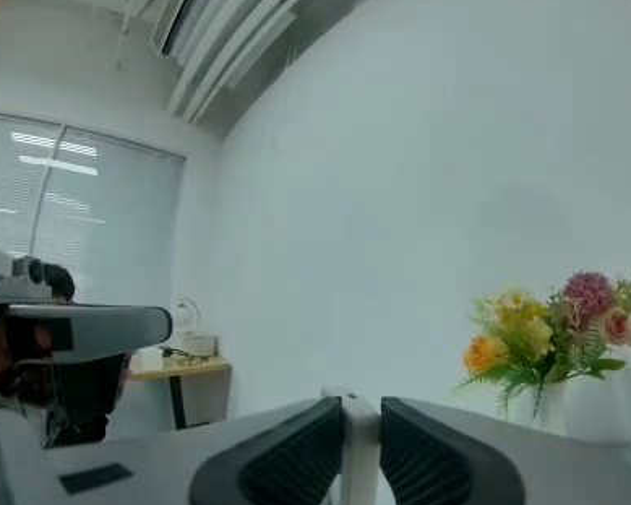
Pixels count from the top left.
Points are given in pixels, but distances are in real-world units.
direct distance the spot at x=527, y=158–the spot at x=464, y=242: 24.7 cm
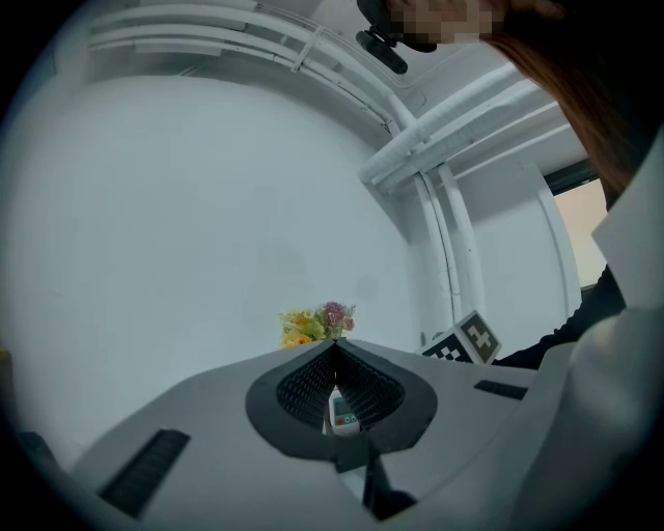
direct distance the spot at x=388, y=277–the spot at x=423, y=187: 69.9 cm
